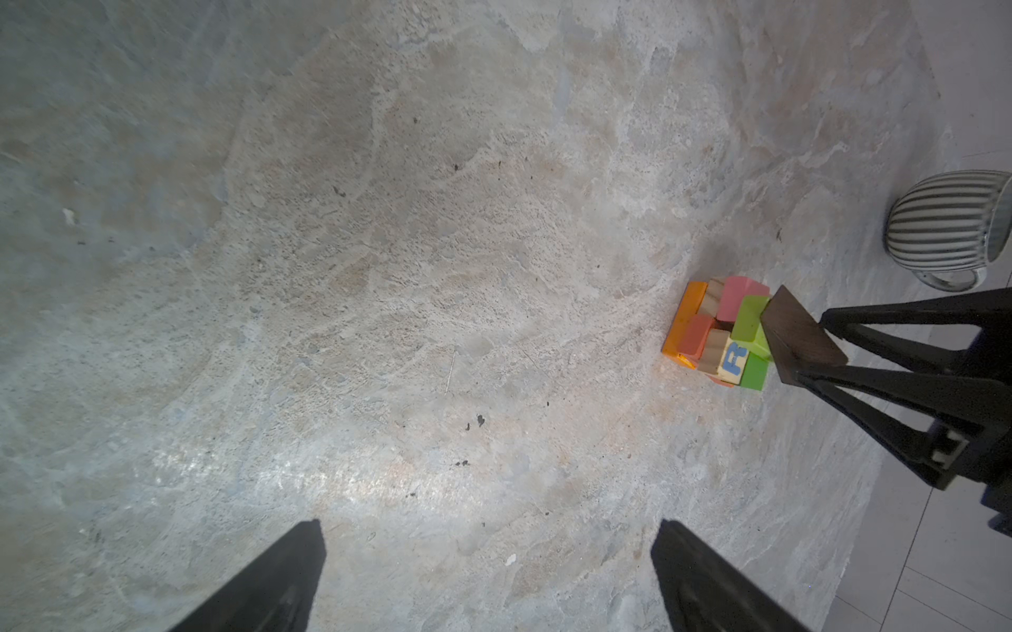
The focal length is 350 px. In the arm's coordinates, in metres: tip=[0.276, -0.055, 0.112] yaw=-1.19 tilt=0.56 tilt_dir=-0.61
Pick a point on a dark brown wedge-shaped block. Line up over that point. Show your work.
Dark brown wedge-shaped block: at (799, 341)
Going straight down, the gripper lands at: (391, 408)
Error right in the picture ≈ 0.249 m
Error up in the picture ≈ 0.023 m
Picture right, in the arm's axes = (cos(yaw), sin(yaw)) = (cos(-1.19), sin(-1.19)) = (0.372, -0.928)
Picture up, in the arm's axes = (-sin(yaw), cos(yaw)) = (0.928, 0.372)
Move = error right · picture right + error up · picture up = 0.249 · (0.372, -0.928) + 0.023 · (0.928, 0.372) = (0.114, -0.223) m
Goal = tip + move = (0.276, -0.055) + (0.114, -0.223) = (0.390, -0.278) m
Distance to move = √(0.114² + (-0.223)²) = 0.250 m
Lined up before moving (within 0.02 m)? 0.250 ≥ 0.02, so no
